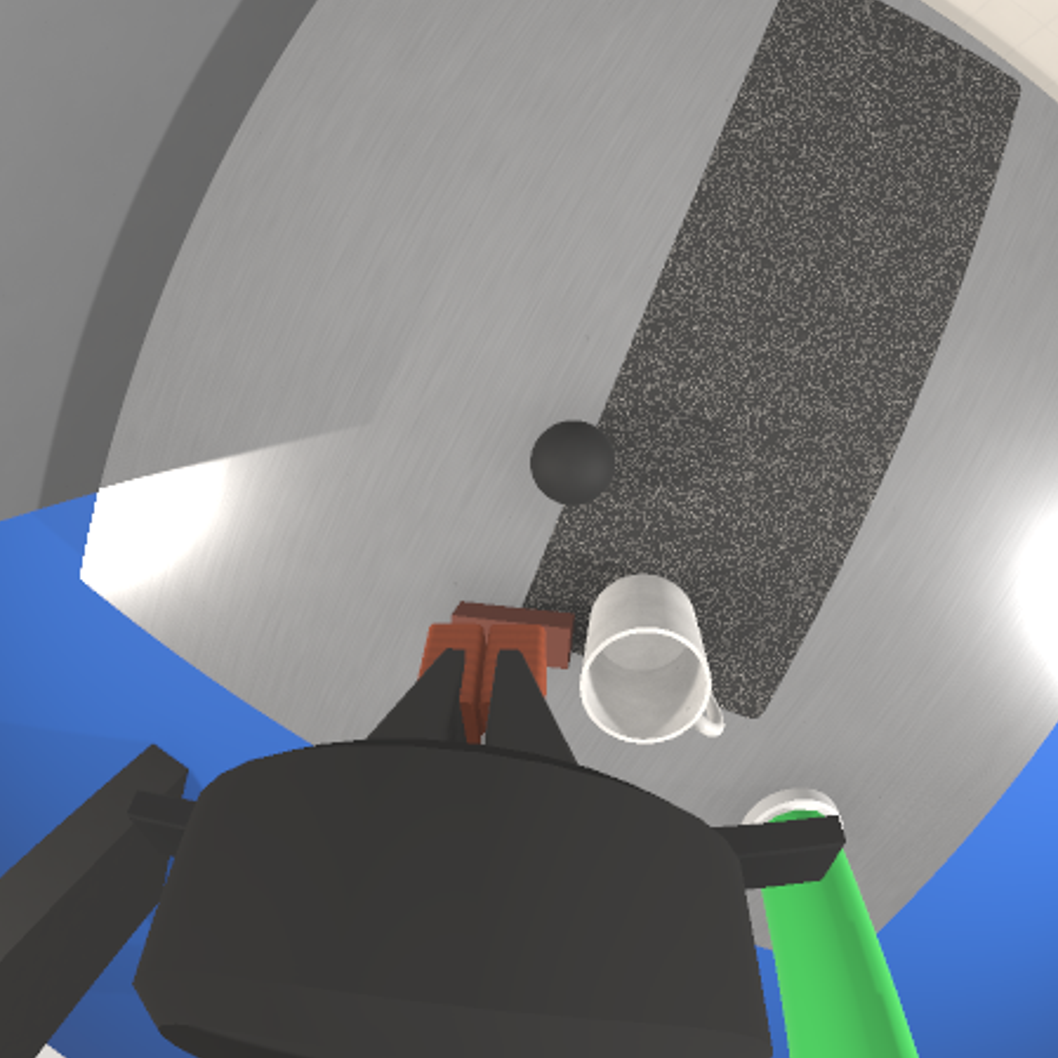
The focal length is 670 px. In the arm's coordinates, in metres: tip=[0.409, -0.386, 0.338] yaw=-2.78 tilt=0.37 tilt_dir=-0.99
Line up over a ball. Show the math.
Ball: at (573, 463)
Spot straight below the gripper: (581, 462)
Offset right in the picture: about -0.005 m
Offset up in the picture: about 0.000 m
Picture right, in the arm's axes = (cos(yaw), sin(yaw)) = (cos(-2.78), sin(-2.78)) = (-0.935, -0.354)
Picture up, in the arm's axes = (-sin(yaw), cos(yaw)) = (0.354, -0.935)
Move = offset right * picture right + offset up * picture up = -0.005 * (-0.935, -0.354) + 0.000 * (0.354, -0.935) = (0.005, 0.002) m
Target = tip + move = (0.409, -0.386) + (0.005, 0.002) = (0.414, -0.384) m
Length of the move = sqrt(0.005^2 + 0.002^2) = 0.005 m
Already lined up (within 0.02 m)? 0.005 < 0.02, so yes
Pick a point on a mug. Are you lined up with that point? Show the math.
Mug: at (646, 665)
Spot straight below the gripper: (581, 462)
Offset right in the picture: about 0.045 m
Offset up in the picture: about -0.160 m
Picture right, in the arm's axes = (cos(yaw), sin(yaw)) = (cos(-2.78), sin(-2.78)) = (-0.935, -0.354)
Picture up, in the arm's axes = (-sin(yaw), cos(yaw)) = (0.354, -0.935)
Move = offset right * picture right + offset up * picture up = 0.045 * (-0.935, -0.354) + (-0.160) * (0.354, -0.935) = (-0.099, 0.134) m
Target = tip + move = (0.409, -0.386) + (-0.099, 0.134) = (0.310, -0.252) m
Length of the move = sqrt((-0.099)^2 + 0.134^2) = 0.167 m
Lined up (within 0.02 m)? 0.167 >= 0.02, so no
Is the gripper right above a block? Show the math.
Block: at (507, 613)
Spot straight below the gripper: (581, 462)
Offset right in the picture: about -0.058 m
Offset up in the picture: about -0.116 m
Picture right, in the arm's axes = (cos(yaw), sin(yaw)) = (cos(-2.78), sin(-2.78)) = (-0.935, -0.354)
Picture up, in the arm's axes = (-sin(yaw), cos(yaw)) = (0.354, -0.935)
Move = offset right * picture right + offset up * picture up = -0.058 * (-0.935, -0.354) + (-0.116) * (0.354, -0.935) = (0.013, 0.129) m
Target = tip + move = (0.409, -0.386) + (0.013, 0.129) = (0.422, -0.257) m
Length of the move = sqrt(0.013^2 + 0.129^2) = 0.130 m
Lined up (within 0.02 m)? 0.130 >= 0.02, so no
